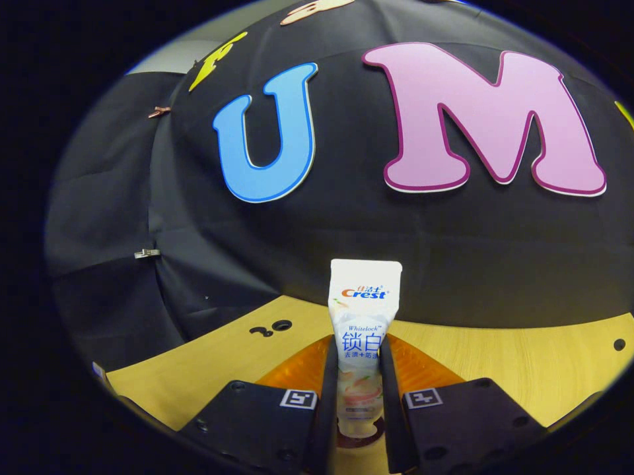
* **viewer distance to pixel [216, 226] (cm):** 59.2
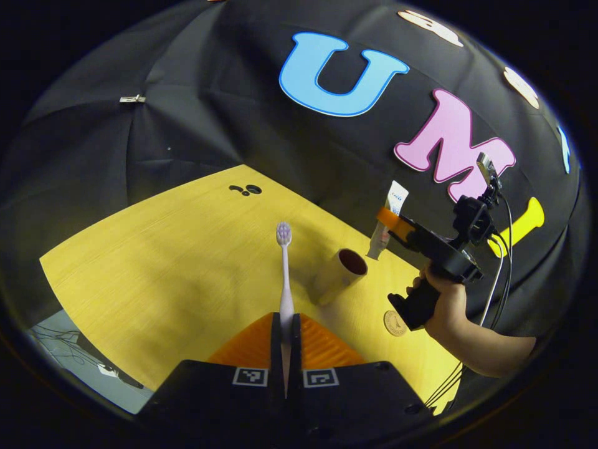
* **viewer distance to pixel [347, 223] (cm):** 71.8
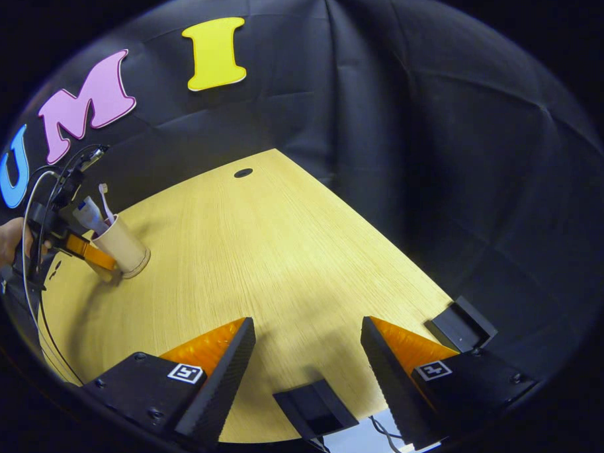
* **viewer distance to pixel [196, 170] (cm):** 61.1
